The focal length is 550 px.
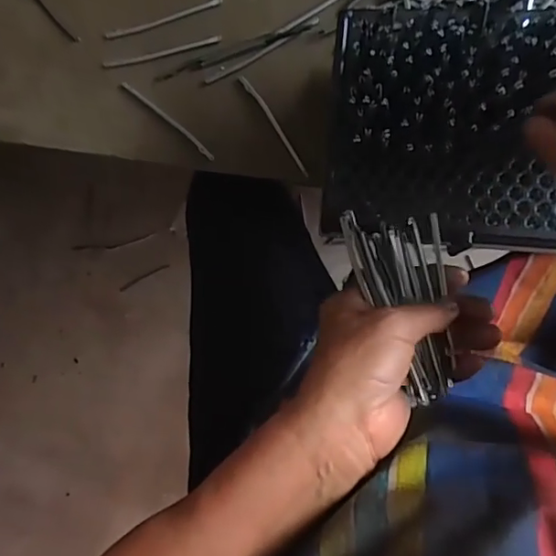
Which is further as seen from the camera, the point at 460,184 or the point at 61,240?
the point at 61,240

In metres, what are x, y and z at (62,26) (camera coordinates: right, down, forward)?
(-0.194, -0.227, 0.492)

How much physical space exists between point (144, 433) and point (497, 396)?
753mm

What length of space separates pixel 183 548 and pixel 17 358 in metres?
0.882

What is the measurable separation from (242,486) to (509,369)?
0.727 feet

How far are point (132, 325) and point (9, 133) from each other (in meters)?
0.574

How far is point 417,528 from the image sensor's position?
0.828 ft

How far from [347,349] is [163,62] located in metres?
0.322

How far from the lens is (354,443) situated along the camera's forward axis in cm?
28.1

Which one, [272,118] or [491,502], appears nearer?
[491,502]

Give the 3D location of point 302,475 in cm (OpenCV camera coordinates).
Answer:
(1.2, 10.0, 27.6)

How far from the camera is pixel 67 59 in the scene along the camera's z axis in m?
0.490

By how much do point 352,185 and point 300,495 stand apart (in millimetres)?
198

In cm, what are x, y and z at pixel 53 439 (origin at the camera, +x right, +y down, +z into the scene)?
(-41.1, 29.5, 99.9)

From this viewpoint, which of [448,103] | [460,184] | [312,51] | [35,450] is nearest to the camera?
[448,103]

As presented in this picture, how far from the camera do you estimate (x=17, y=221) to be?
1.011 meters

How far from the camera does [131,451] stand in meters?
1.001

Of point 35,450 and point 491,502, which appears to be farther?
point 35,450

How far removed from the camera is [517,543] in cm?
23.1

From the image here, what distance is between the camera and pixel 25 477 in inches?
39.18

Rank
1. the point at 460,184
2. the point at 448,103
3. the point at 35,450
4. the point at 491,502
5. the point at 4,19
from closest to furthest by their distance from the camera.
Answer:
1. the point at 491,502
2. the point at 448,103
3. the point at 460,184
4. the point at 4,19
5. the point at 35,450

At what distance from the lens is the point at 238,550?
0.271m

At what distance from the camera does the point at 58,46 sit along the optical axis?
49.2 centimetres
